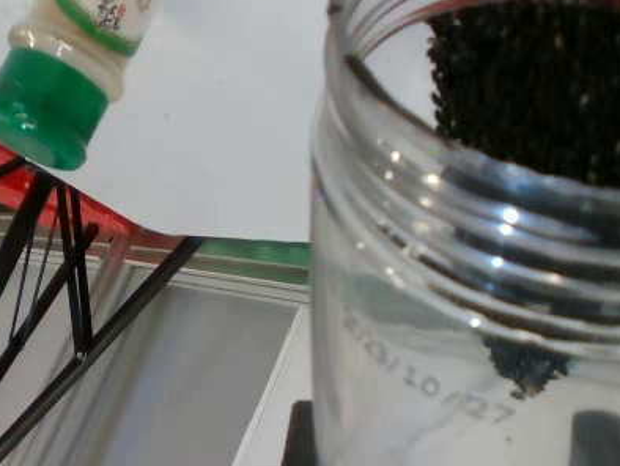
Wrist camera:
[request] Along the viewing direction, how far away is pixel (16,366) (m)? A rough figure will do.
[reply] 1.17 m.
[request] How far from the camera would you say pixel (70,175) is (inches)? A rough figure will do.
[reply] 29 in.
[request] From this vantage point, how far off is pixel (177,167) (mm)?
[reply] 614 mm.
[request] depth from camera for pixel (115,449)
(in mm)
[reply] 1058 mm.
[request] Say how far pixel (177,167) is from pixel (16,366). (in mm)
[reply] 653 mm.
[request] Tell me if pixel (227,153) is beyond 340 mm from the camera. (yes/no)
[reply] Yes.
